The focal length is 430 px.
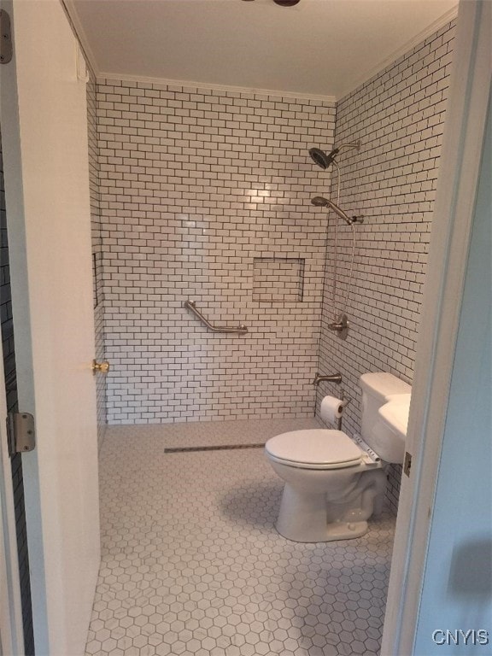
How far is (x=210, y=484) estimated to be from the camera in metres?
2.55

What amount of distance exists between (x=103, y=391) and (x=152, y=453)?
1.90ft

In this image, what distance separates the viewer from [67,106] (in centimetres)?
123

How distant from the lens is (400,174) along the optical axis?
7.39 feet

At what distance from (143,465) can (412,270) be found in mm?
1952

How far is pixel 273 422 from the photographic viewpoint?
3400 millimetres

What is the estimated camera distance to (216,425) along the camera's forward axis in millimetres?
3307

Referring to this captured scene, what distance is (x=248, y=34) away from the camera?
214 cm

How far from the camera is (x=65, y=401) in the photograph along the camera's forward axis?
1188 mm

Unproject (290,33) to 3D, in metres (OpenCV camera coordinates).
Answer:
(0.22, -1.44, 2.12)

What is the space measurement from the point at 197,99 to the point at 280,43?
81 centimetres

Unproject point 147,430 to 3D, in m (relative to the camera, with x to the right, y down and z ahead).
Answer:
(-0.72, 0.75, 3.18)

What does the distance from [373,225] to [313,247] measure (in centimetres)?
74

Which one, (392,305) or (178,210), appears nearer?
(392,305)

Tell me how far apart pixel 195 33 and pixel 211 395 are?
2.29m

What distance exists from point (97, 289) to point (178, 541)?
1590 mm

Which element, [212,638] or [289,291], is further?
[289,291]

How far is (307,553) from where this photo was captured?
203 cm

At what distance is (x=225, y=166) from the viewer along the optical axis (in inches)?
118

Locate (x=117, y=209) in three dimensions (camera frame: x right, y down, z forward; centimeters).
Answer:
(-87, -80, 293)

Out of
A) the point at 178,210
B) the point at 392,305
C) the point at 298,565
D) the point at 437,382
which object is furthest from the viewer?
the point at 178,210

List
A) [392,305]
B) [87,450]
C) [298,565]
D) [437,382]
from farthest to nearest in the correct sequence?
[392,305], [298,565], [87,450], [437,382]

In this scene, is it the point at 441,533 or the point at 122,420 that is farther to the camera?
the point at 122,420
